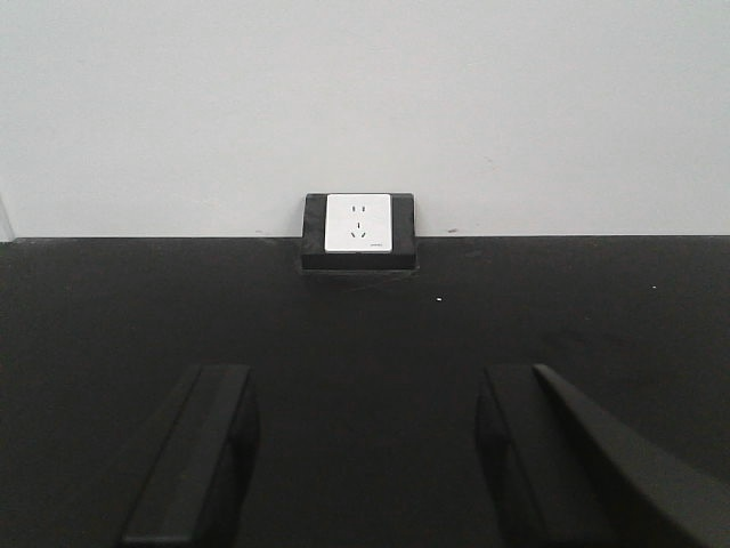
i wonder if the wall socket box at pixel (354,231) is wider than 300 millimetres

nope

